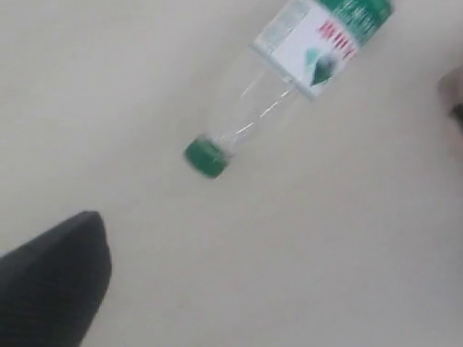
Estimate the green cap at (203, 153)'s real width, not how big it looks in the image. -> About 1.3 in.
Find the distance between the green cap at (203, 153) and the camera. -> About 13.5 in.
Length of the straight line joining the bottle at (340, 8) and the green cap at (203, 153)? -> About 5.7 in.
